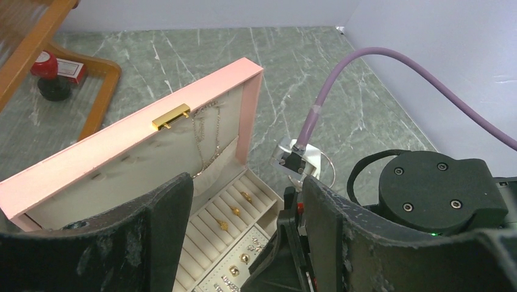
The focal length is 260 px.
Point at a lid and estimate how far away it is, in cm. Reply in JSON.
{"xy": [158, 144], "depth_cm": 23.6}
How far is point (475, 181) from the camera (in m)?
0.165
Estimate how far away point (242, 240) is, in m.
0.344
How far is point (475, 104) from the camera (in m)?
0.641
